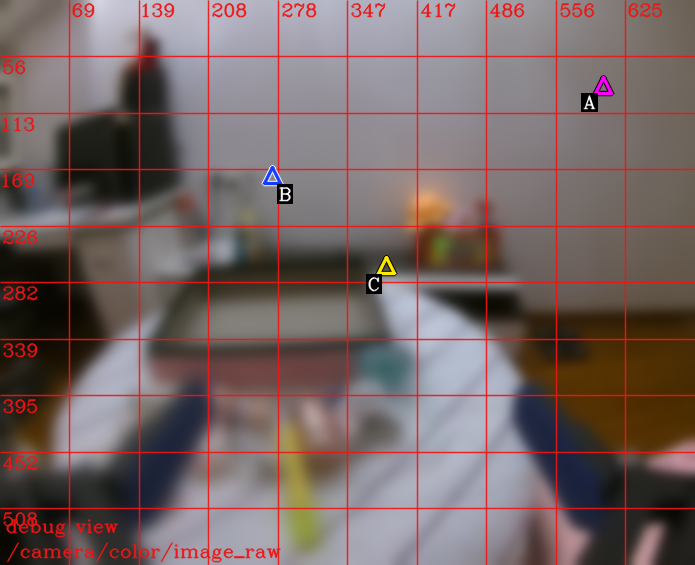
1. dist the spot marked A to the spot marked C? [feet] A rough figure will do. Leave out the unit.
5
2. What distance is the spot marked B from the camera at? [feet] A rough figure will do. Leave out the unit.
5
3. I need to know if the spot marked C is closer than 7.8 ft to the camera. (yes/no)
yes
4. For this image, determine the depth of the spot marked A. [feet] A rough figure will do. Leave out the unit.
4
